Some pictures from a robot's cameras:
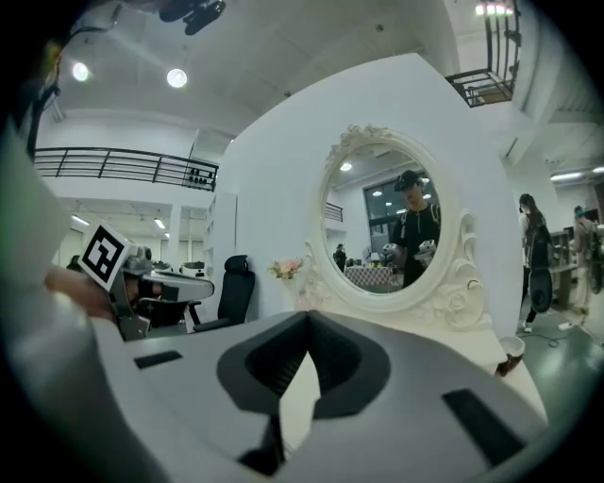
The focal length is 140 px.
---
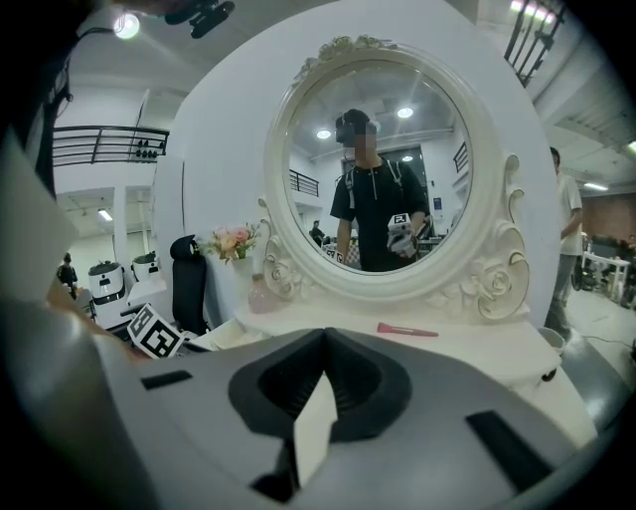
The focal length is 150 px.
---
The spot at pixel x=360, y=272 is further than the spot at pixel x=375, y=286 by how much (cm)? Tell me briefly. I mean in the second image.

That's about 4.6 cm.

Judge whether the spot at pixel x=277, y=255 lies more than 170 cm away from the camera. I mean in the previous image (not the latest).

No

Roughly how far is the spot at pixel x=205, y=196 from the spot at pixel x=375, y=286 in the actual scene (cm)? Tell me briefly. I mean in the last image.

Just about 95.8 cm.

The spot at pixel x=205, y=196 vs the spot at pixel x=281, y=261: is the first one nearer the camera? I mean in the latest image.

No

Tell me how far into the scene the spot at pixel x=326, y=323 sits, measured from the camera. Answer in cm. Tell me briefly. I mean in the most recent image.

It's about 32.7 cm away.

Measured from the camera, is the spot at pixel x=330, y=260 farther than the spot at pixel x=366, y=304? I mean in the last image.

Yes

